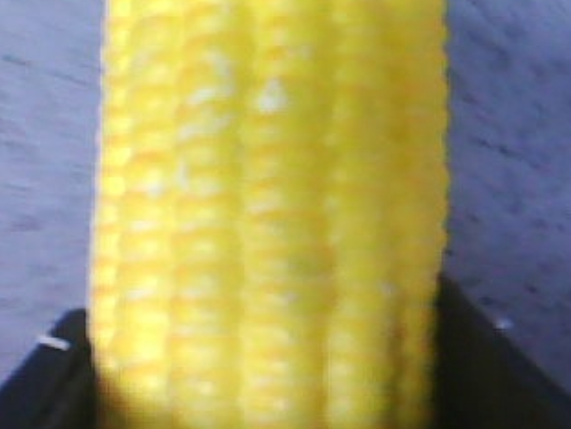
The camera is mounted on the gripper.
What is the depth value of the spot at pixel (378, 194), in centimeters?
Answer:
10.3cm
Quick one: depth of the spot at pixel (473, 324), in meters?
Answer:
0.102m
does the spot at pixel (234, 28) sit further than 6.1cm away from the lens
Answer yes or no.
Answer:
yes
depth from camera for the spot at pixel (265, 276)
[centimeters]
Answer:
9.7cm
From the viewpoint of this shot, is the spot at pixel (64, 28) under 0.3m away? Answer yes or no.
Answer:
yes
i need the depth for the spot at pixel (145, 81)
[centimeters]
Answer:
10.5cm
